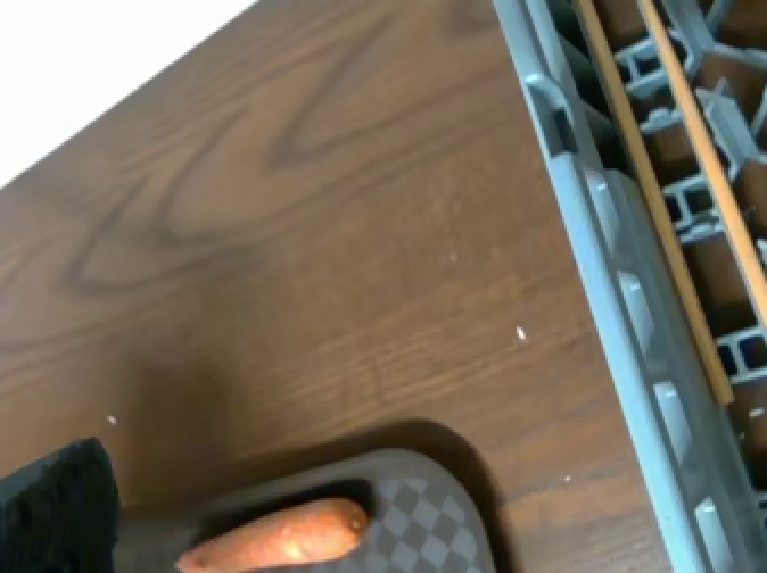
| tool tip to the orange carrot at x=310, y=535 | 29.9 cm |
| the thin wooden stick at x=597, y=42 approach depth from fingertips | 27.1 cm |
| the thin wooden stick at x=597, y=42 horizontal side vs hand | Right |
